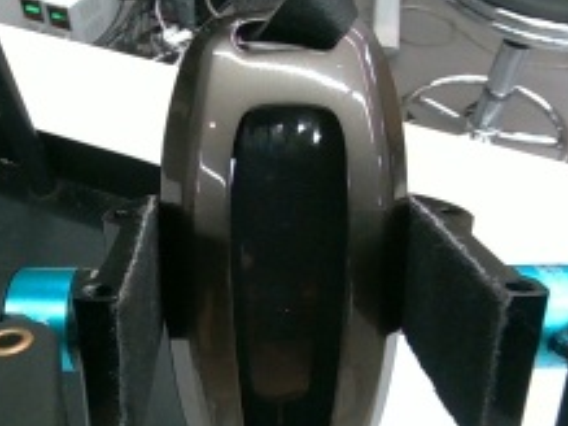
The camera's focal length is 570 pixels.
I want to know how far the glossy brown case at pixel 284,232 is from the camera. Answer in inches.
Approx. 3.3 in.
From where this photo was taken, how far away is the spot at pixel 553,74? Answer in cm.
Approx. 164.8 cm.
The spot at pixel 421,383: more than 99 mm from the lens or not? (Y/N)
Y.
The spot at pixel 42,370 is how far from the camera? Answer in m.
Approx. 0.058 m.
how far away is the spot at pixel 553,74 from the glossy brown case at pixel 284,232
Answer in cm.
Approx. 177.2 cm.
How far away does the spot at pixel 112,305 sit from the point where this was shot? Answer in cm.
Approx. 6.6 cm.
